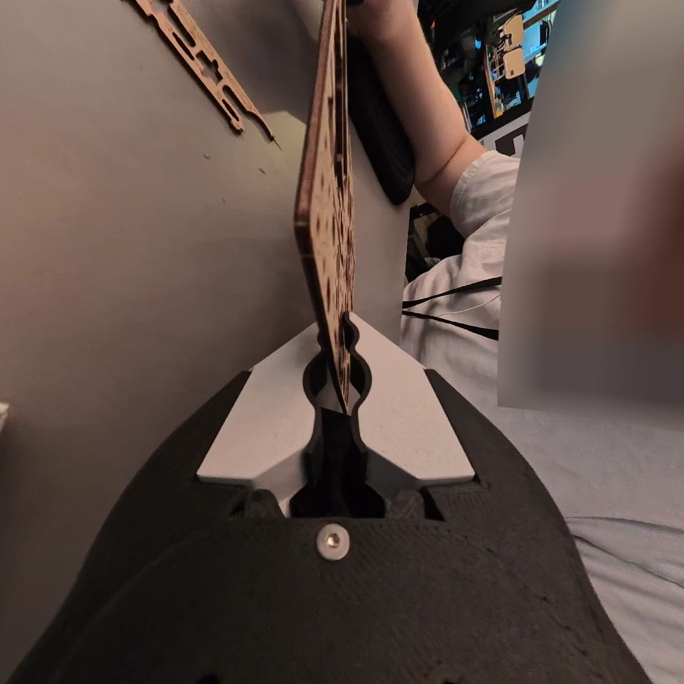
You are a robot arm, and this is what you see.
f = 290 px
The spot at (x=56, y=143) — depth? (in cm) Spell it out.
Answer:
Ten centimetres
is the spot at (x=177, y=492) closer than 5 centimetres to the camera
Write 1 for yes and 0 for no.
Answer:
0
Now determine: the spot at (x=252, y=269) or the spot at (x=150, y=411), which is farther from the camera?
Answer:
The spot at (x=252, y=269)
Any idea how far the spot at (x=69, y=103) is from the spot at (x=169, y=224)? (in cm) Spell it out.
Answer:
Five centimetres
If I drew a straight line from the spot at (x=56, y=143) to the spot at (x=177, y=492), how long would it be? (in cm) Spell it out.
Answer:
Thirteen centimetres
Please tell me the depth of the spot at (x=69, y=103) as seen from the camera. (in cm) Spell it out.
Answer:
Eleven centimetres
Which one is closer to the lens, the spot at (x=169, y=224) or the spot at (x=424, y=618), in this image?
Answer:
The spot at (x=424, y=618)
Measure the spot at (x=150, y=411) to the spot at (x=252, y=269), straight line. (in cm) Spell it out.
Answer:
Nine centimetres
